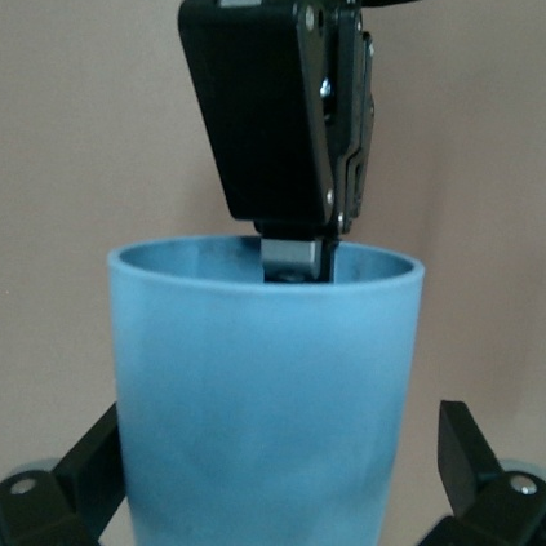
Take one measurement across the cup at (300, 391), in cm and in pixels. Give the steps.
Actual span ~ 7.3 cm
Edge pixels: (118, 391), (405, 391)
Apparent span = 405 - 118 = 287 px
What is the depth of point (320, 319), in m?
0.109
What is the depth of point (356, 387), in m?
0.117
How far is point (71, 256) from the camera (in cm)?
42.9
